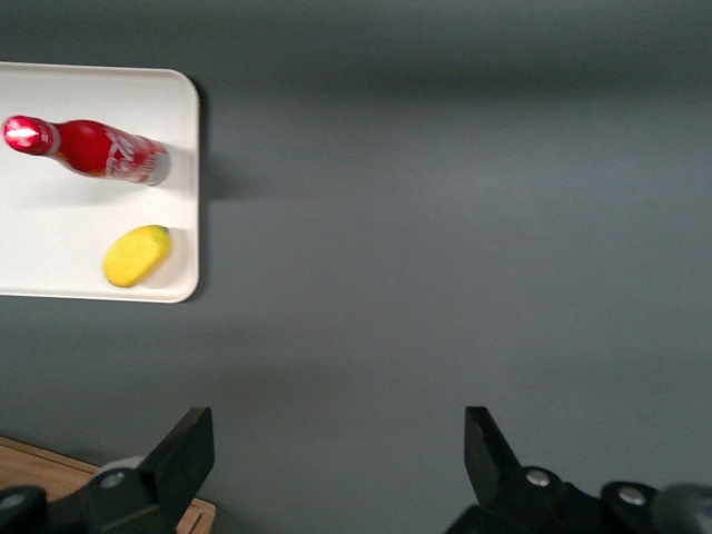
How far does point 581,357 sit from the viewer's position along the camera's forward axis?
1.712 ft

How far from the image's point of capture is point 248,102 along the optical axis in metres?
0.487

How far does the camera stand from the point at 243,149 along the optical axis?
494 millimetres

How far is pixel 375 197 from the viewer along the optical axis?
0.499 meters

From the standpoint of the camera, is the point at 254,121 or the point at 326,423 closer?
the point at 254,121

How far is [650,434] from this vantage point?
1.751ft

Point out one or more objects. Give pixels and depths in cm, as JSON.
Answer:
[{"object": "coke bottle", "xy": [96, 150], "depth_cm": 36.9}, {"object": "cream tray", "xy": [46, 213], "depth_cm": 50.4}]

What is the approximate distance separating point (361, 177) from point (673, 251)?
1.255 ft

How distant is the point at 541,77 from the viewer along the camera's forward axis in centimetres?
48.3

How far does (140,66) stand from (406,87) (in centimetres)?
30.3

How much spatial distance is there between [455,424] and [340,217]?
0.960 feet

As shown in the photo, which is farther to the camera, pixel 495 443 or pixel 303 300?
pixel 303 300

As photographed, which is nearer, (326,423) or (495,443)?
(495,443)

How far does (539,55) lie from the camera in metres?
0.480

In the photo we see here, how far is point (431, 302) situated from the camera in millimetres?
514

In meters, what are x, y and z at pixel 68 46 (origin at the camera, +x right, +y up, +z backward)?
(-0.331, 0.251, -0.481)

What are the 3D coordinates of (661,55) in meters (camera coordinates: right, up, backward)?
(0.339, 0.240, -0.480)

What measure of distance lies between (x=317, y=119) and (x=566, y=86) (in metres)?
0.286
